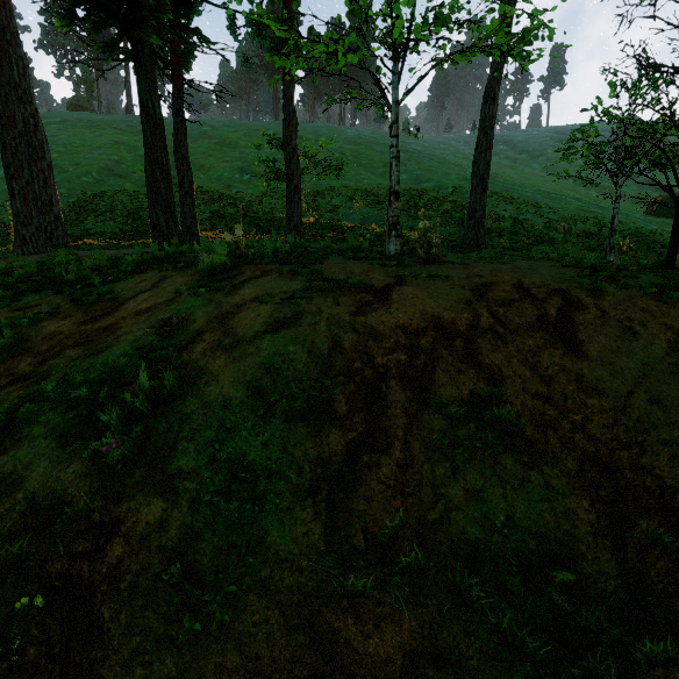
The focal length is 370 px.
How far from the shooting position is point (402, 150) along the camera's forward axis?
5660 cm

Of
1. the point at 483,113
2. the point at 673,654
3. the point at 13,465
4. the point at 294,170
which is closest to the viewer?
the point at 673,654

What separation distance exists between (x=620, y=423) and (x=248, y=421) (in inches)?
139

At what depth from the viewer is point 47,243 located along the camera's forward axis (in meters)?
18.4

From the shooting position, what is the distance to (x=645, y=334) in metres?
4.32

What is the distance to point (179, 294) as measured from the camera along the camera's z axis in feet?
17.8

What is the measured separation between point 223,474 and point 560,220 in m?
32.4

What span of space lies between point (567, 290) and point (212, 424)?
188 inches

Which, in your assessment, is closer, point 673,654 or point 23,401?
point 673,654

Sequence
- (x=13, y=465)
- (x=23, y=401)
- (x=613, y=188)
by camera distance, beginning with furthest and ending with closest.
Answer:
(x=613, y=188) > (x=23, y=401) > (x=13, y=465)

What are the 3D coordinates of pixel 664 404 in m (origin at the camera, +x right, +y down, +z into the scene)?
(3.19, 0.63, 3.74)

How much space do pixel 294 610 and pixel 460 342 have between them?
298cm

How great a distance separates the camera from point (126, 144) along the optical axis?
44.3 metres

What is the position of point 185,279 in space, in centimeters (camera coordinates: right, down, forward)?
(-265, -103, 632)

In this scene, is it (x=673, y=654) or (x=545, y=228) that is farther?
(x=545, y=228)

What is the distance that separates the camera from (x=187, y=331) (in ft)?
14.5

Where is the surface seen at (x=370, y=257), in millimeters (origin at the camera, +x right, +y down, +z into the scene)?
(588, -1575, 7166)

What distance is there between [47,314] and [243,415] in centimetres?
506

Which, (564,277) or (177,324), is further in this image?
(564,277)

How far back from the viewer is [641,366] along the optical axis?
4006 millimetres

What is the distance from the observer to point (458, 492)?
10.8 ft

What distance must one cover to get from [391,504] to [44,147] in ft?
77.8

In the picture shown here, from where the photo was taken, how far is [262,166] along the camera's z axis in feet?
141
